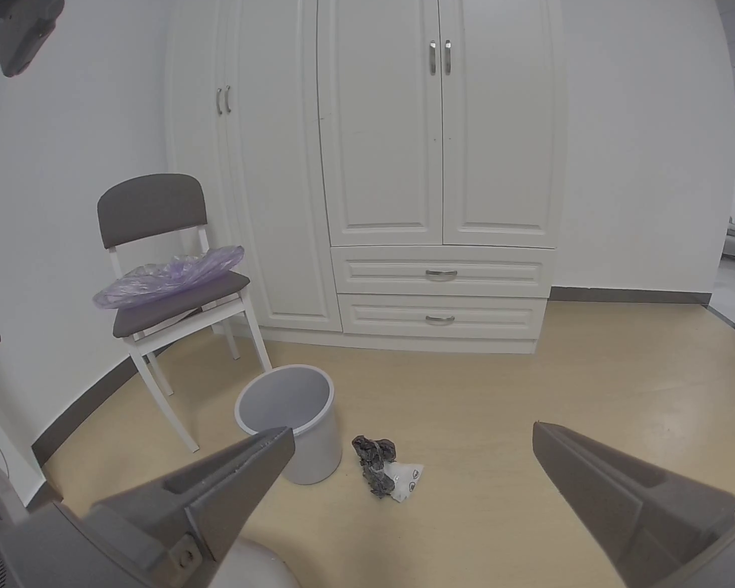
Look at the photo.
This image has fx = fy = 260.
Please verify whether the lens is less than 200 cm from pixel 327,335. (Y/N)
Y

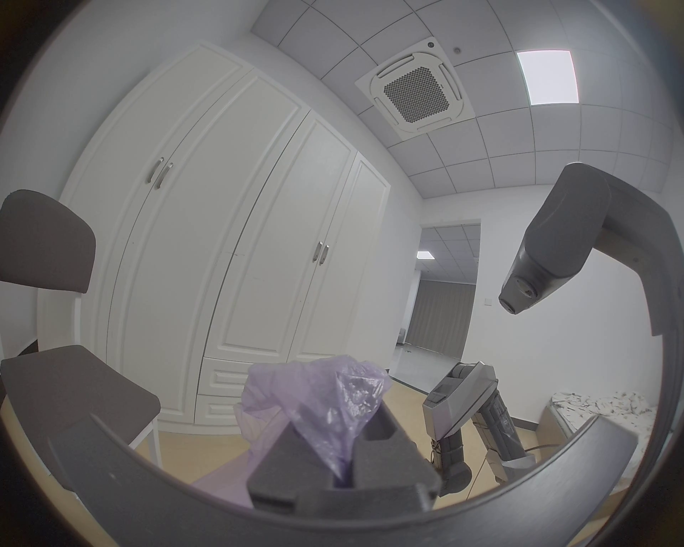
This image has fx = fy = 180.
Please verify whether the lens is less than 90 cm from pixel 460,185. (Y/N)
N

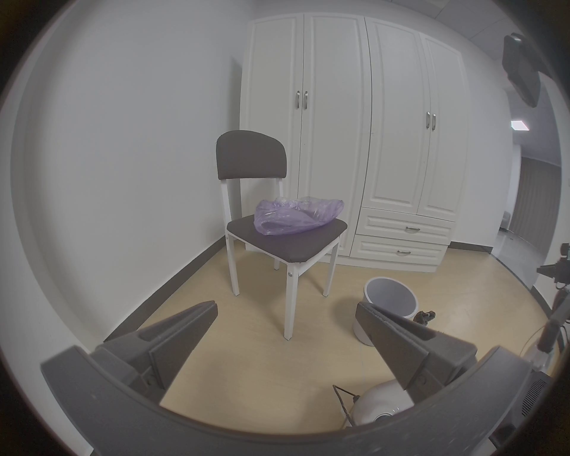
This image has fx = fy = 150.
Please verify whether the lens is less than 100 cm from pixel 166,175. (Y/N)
Y

